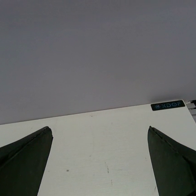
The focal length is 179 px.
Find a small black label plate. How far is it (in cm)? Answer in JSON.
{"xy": [167, 106], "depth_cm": 60.5}
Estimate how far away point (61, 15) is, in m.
0.42
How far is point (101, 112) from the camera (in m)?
0.63
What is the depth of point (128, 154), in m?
0.50
